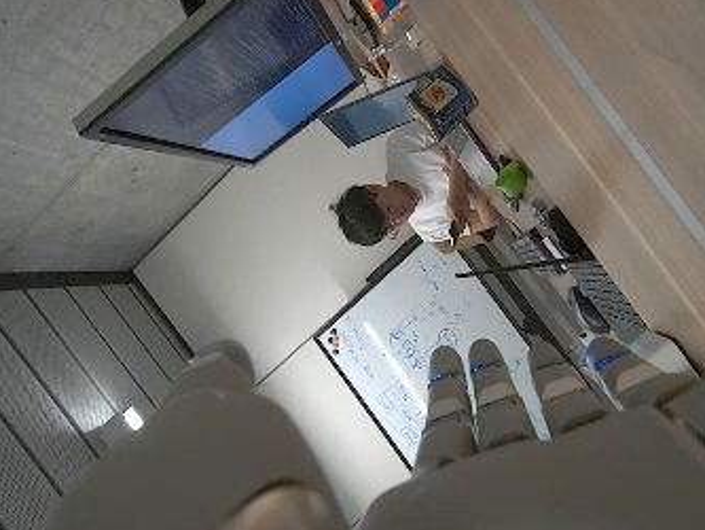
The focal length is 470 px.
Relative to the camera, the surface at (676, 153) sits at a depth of 0.26 metres.
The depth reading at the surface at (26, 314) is 1.97 metres.
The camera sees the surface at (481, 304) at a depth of 2.05 metres.
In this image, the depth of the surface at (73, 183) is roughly 1.92 metres.
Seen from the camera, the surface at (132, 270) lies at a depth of 2.74 metres.
